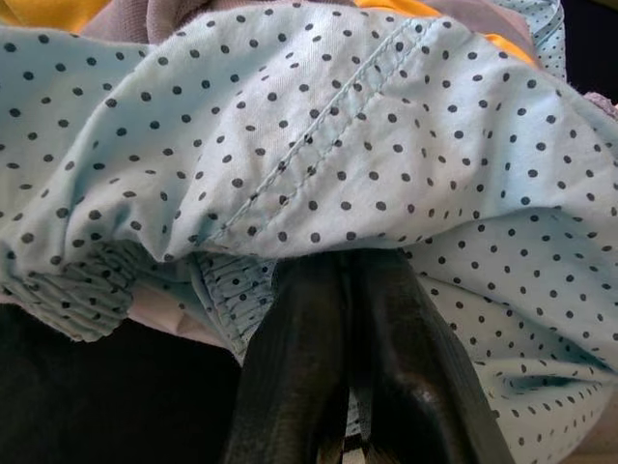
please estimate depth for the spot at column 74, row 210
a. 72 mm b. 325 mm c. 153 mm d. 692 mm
a.
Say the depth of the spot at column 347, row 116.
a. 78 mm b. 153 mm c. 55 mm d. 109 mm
a.
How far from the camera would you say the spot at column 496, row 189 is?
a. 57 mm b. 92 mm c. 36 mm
b.
